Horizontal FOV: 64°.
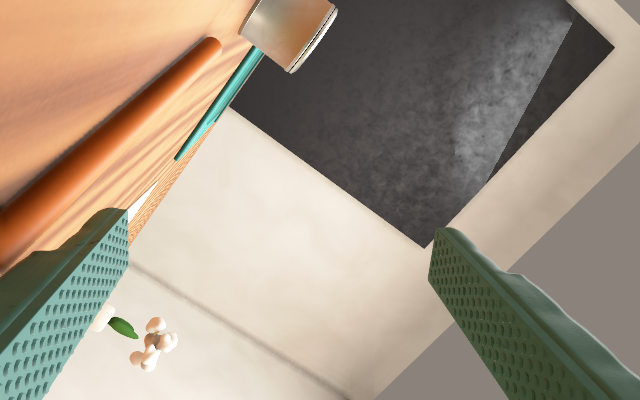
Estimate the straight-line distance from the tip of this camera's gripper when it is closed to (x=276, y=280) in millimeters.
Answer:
2838

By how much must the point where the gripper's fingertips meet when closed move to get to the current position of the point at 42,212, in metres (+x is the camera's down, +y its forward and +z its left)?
(-0.015, -0.057, 0.067)

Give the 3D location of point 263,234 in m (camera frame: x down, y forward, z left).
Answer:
(0.194, 2.889, 0.318)

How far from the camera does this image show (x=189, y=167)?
108.00 inches

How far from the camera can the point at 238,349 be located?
2.997 metres

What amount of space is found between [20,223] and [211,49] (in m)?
0.156

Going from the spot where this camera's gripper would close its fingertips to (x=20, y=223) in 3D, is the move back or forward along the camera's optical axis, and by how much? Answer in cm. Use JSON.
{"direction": "back", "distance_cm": 6.4}

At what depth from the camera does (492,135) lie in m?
2.630

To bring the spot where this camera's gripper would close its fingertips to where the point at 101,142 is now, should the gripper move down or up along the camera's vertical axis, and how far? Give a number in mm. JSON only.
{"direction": "up", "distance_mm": 39}

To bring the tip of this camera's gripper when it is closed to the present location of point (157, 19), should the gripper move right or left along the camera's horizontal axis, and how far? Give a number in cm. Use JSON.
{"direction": "left", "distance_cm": 3.8}

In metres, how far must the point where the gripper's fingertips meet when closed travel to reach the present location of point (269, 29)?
0.251

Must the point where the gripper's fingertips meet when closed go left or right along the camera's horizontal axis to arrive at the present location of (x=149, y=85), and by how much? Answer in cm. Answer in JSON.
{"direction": "left", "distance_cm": 6.1}

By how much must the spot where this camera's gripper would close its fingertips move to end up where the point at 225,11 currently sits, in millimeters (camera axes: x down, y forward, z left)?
(-125, 82, 39)

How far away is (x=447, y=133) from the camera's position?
2.627m

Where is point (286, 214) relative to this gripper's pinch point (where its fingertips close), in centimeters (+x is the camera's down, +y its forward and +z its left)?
(6.2, 263.6, 17.1)

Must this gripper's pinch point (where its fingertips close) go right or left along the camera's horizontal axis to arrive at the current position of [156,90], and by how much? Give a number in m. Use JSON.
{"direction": "left", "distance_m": 0.056}

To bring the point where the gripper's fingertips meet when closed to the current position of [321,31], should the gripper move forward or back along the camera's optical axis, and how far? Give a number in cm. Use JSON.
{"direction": "forward", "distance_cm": 19.8}

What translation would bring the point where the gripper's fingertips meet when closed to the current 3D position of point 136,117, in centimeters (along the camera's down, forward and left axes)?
(-5.1, -0.7, 5.7)
